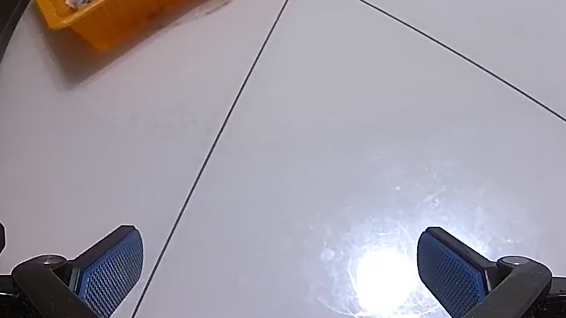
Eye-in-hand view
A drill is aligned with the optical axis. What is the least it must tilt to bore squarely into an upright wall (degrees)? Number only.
55
